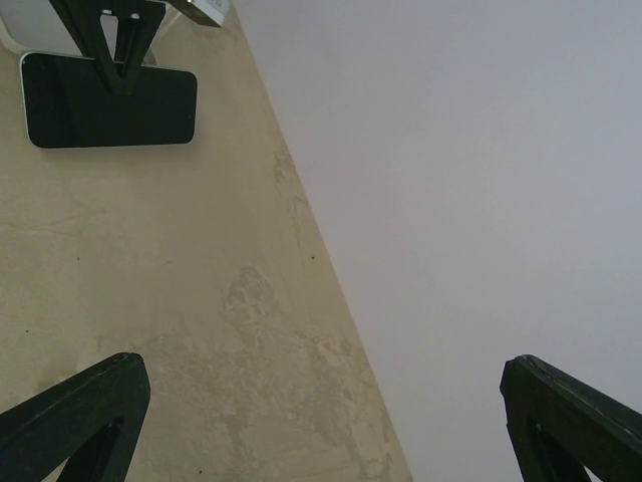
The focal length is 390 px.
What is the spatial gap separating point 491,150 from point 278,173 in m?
0.288

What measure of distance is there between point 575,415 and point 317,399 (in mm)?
448

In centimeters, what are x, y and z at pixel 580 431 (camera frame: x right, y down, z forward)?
(4.5, 3.3, 6.7)

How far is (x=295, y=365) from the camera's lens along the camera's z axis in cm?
47.2

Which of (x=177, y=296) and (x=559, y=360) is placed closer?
(x=177, y=296)

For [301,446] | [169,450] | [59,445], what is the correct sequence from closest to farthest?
[59,445] → [169,450] → [301,446]

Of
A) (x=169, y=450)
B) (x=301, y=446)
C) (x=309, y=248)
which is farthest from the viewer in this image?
(x=309, y=248)

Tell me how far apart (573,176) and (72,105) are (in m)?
0.484

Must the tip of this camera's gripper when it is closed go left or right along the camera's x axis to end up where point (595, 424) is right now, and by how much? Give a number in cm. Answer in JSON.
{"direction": "right", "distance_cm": 4.4}

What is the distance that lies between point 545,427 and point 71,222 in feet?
1.165

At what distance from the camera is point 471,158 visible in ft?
1.548

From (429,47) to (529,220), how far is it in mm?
239

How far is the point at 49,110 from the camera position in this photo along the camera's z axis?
11.94 inches

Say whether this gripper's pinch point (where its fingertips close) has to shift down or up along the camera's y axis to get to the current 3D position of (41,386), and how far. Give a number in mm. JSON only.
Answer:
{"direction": "down", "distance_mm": 69}

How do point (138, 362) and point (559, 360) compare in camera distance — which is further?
point (559, 360)

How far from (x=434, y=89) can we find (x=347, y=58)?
136 millimetres

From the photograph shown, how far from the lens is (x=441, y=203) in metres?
0.500

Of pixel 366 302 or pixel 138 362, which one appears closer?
pixel 138 362

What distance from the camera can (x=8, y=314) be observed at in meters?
0.269

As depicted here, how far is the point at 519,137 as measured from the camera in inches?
17.33

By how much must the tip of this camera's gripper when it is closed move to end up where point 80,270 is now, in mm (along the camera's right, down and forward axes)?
(-196, -8, 220)

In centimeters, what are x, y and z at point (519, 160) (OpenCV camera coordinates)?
(22.5, -8.9, 44.4)

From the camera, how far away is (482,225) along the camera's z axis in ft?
1.568

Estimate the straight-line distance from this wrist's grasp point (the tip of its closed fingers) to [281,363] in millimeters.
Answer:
379

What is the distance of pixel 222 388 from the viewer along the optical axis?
383 mm

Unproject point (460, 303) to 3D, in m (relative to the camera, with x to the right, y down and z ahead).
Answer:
(0.181, 0.084, 0.507)

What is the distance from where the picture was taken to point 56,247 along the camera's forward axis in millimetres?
308
